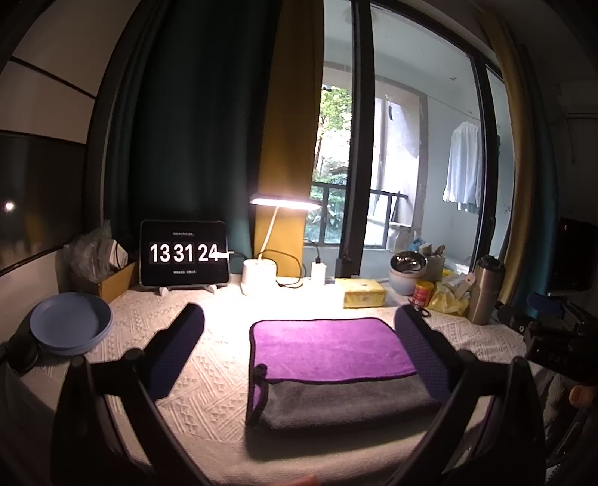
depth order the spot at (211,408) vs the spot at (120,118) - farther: spot at (120,118)
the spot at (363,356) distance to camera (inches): 14.0
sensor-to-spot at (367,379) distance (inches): 11.5
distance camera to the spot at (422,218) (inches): 90.1
